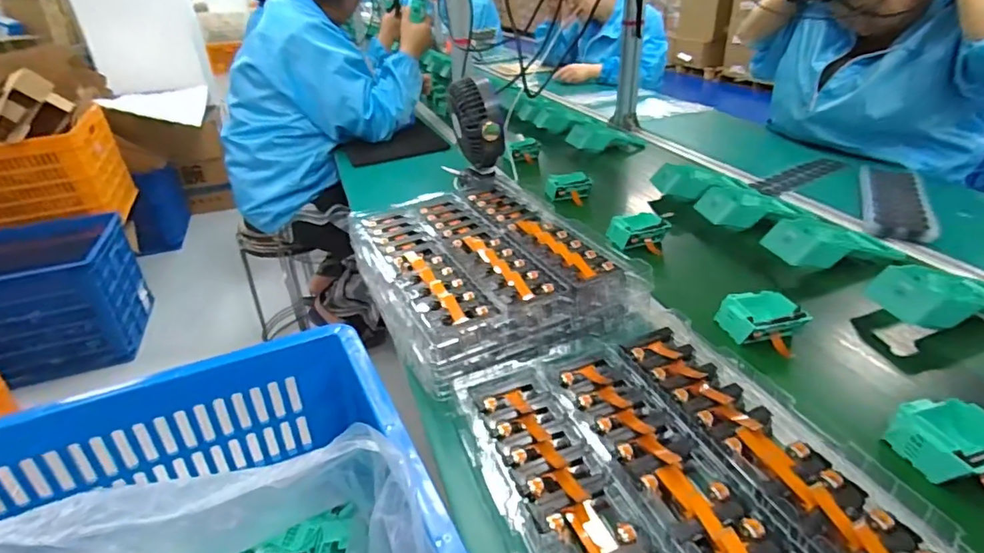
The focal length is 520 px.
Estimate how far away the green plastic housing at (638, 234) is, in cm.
84.1
